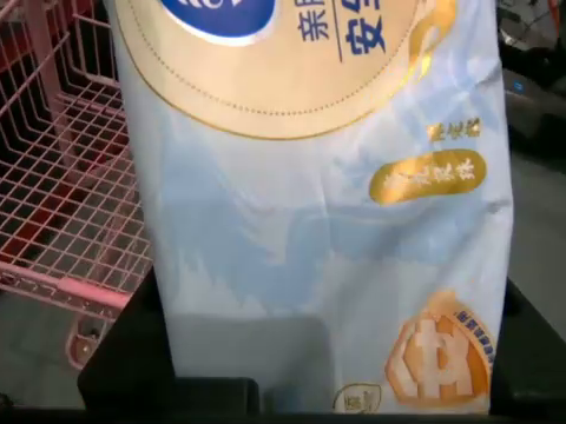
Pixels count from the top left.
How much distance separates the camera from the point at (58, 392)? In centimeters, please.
95.9 cm.
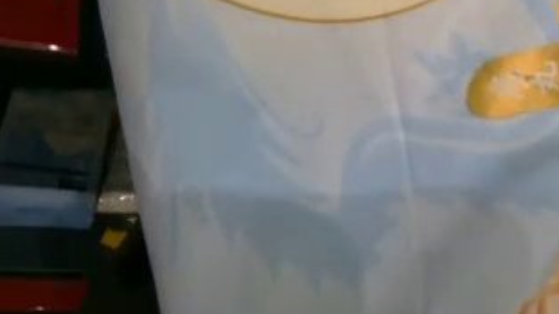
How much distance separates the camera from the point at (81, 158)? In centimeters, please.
74.2 cm.
